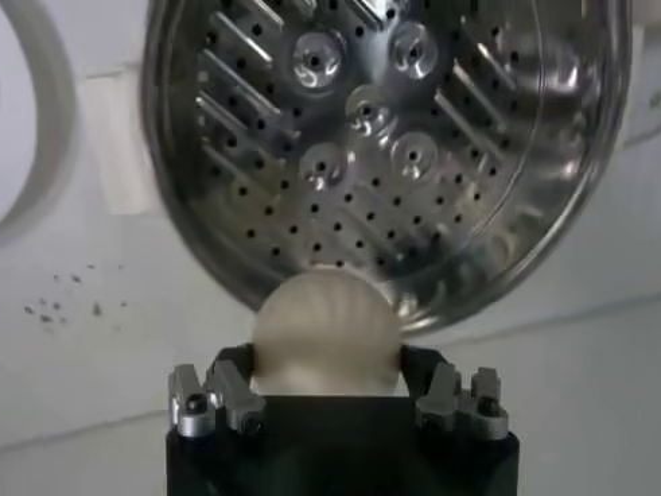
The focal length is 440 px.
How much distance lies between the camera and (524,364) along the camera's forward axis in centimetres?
56.7

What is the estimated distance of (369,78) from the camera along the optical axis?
31.7 centimetres

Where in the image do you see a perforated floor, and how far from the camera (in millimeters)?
(373, 136), 332 millimeters

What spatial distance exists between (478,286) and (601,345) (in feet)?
1.213

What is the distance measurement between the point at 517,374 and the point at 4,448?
0.634 meters

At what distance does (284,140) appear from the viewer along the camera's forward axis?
1.045ft

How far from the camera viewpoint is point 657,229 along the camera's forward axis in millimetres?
626

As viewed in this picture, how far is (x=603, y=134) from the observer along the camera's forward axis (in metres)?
0.299

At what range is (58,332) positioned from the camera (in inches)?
18.83

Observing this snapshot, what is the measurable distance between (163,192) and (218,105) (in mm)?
91

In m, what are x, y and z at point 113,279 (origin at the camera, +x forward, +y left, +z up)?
(0.473, 0.240, -0.035)

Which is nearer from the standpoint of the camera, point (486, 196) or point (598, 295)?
point (486, 196)

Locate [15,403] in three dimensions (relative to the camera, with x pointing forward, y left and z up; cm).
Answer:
(49.6, 37.3, -18.4)

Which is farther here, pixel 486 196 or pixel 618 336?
pixel 618 336

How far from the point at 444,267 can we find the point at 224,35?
0.238 metres

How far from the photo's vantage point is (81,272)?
0.461 metres

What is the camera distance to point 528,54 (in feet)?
1.102

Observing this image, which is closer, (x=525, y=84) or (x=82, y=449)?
(x=525, y=84)
